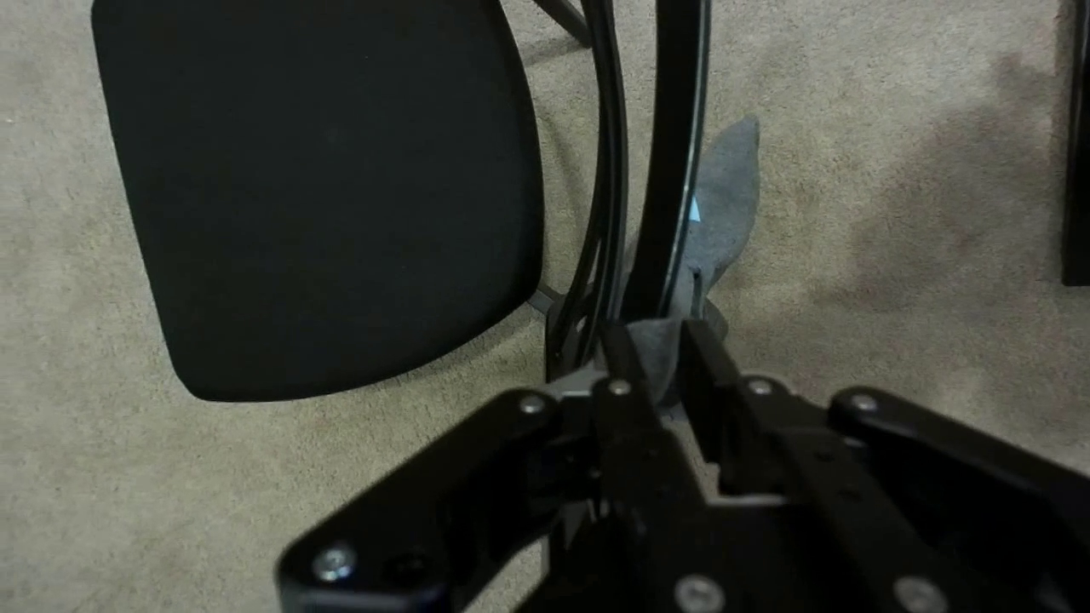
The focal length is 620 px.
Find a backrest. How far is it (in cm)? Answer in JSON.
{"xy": [324, 126], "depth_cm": 59.8}
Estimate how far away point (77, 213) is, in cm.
121.3
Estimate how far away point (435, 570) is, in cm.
8.5
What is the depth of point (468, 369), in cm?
113.7
